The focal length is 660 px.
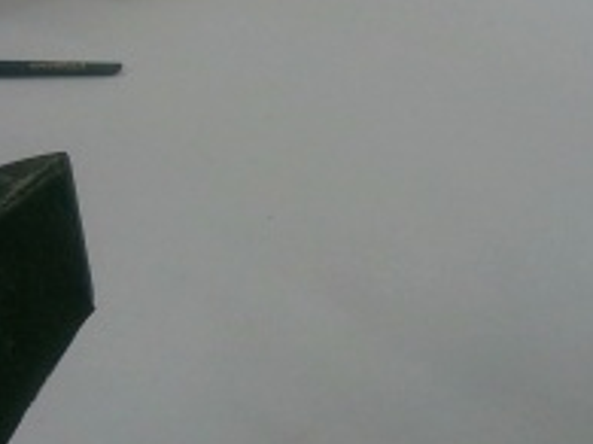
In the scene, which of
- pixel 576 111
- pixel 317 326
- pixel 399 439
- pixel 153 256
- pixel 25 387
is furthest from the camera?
pixel 576 111

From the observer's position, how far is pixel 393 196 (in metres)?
0.229

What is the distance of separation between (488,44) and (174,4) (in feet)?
0.544

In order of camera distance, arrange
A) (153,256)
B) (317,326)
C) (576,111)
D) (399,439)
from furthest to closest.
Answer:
(576,111)
(153,256)
(317,326)
(399,439)

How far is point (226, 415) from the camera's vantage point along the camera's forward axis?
17.1cm

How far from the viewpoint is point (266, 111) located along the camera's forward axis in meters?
0.274

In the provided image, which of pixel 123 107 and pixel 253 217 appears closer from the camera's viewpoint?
pixel 253 217

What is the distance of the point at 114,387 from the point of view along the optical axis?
0.180 meters

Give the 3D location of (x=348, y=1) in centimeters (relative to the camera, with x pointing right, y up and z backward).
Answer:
(2.8, 11.8, -34.9)

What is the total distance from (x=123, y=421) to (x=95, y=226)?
76 millimetres

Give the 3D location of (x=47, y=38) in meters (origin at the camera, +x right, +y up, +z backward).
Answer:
(-0.120, 0.090, -0.331)

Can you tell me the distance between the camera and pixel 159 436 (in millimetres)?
168

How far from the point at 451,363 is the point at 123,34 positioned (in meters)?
0.238

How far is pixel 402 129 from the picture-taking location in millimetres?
259

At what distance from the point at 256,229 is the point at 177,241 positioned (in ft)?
0.083

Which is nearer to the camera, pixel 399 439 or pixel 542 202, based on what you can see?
pixel 399 439

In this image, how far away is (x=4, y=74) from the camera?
0.302m

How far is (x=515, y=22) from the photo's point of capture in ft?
1.059

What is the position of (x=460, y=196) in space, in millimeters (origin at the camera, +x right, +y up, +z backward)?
(58, 9, -226)

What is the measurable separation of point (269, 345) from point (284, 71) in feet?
0.494

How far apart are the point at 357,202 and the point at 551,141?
0.275ft

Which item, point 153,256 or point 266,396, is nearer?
point 266,396

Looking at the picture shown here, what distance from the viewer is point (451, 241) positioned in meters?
0.211
